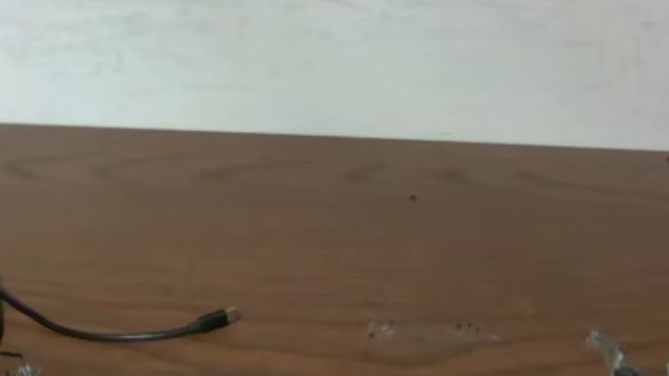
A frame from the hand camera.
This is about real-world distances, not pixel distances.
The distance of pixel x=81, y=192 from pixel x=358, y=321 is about 27.7cm.
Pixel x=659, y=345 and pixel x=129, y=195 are 40.6cm apart.
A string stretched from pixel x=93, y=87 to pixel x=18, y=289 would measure 28.7cm.
